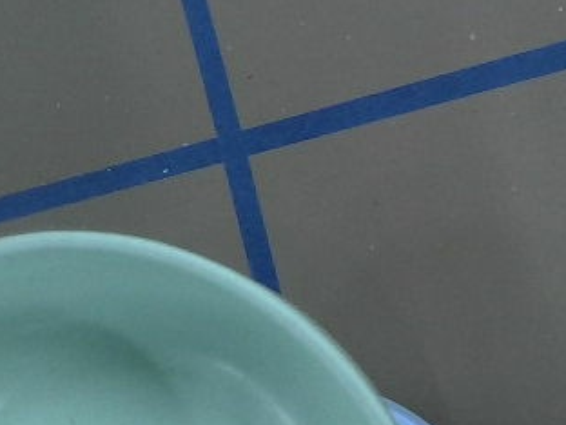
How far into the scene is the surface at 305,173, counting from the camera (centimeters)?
That's 29.8cm.

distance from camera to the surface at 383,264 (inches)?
Its depth is about 11.5in.

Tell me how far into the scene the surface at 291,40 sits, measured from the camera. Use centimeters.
29.7cm, roughly.

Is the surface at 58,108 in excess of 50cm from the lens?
No.

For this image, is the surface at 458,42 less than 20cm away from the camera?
No.

